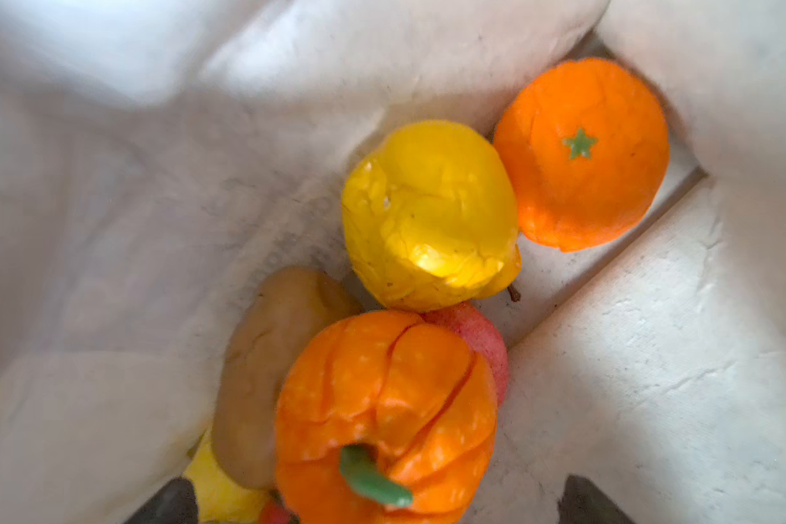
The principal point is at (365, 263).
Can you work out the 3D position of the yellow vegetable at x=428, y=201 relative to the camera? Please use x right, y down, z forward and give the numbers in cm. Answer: (1.6, -1.7, 13.9)
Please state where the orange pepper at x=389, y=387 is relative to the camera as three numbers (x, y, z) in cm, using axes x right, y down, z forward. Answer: (0.3, 3.4, 12.1)
